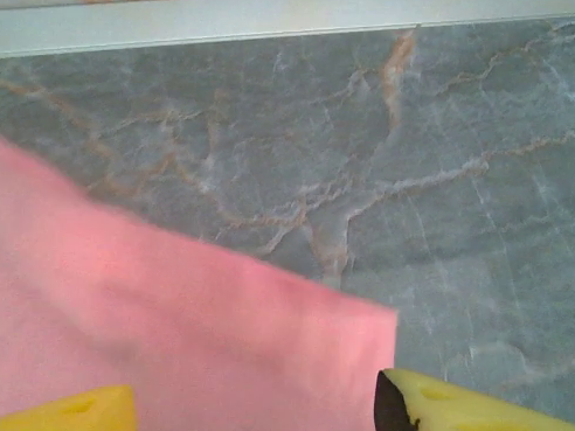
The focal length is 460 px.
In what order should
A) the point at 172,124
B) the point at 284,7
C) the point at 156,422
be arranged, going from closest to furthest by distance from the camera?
the point at 156,422, the point at 172,124, the point at 284,7

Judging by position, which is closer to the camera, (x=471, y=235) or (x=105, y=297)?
(x=105, y=297)

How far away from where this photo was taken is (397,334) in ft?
0.492

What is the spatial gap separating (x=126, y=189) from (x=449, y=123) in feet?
0.384

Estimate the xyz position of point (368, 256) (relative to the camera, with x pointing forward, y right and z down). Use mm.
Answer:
(155, 27, 14)

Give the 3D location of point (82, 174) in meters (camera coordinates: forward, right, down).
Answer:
(0.146, -0.067, -0.013)

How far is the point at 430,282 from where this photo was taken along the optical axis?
15.6cm

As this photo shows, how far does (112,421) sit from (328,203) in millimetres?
102

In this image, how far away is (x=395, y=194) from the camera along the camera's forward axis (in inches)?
6.40

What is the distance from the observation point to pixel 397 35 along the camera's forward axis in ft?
0.590

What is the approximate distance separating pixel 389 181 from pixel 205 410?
0.097 metres

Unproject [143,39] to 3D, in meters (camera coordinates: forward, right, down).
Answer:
(0.163, -0.052, -0.064)

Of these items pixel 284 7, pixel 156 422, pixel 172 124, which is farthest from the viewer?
pixel 284 7

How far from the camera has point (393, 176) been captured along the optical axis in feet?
0.538

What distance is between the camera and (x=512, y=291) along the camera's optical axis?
16.0cm

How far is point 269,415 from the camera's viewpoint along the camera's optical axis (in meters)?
0.137

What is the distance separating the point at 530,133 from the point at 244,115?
0.106m

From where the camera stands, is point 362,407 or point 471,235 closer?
point 362,407

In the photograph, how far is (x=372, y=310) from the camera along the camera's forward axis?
5.93 inches

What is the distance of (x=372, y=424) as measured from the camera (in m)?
0.140

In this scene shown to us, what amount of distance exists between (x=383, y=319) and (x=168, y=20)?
13.0 centimetres

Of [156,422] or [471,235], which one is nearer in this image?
[156,422]

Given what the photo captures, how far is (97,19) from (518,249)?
0.170 metres
